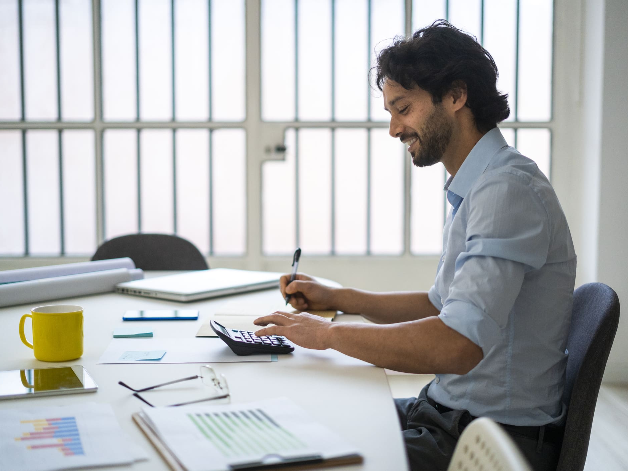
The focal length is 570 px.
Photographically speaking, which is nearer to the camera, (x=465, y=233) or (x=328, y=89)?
(x=465, y=233)

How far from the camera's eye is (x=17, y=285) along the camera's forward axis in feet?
5.31

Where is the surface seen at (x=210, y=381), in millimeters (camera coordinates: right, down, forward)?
(-171, 242, 952)

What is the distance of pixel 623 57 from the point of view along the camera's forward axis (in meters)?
3.12

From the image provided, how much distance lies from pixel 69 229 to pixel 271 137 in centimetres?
142

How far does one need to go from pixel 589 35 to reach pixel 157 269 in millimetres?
2749

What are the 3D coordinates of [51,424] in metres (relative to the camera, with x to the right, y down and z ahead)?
(-0.36, 0.26, 0.79)

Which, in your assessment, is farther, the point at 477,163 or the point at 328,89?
the point at 328,89

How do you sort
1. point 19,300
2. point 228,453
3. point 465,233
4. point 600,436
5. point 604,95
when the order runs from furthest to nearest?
point 604,95, point 600,436, point 19,300, point 465,233, point 228,453

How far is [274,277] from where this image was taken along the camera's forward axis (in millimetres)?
1978

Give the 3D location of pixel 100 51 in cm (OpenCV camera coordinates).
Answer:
(-129, -111, 350)

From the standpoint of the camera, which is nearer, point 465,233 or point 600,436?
point 465,233

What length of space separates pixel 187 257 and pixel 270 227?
122 cm

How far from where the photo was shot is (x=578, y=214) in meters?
3.40

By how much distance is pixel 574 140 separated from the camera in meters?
3.44

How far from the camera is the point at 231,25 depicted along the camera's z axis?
3.51 metres

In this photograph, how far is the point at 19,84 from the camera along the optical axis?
11.9 feet

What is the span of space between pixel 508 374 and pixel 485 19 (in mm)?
2967

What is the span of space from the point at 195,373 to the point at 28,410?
0.28 m

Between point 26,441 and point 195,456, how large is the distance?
236mm

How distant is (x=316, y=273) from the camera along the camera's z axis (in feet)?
11.5

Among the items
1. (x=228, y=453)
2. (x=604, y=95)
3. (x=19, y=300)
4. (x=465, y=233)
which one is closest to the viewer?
(x=228, y=453)

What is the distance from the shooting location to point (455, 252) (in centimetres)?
125
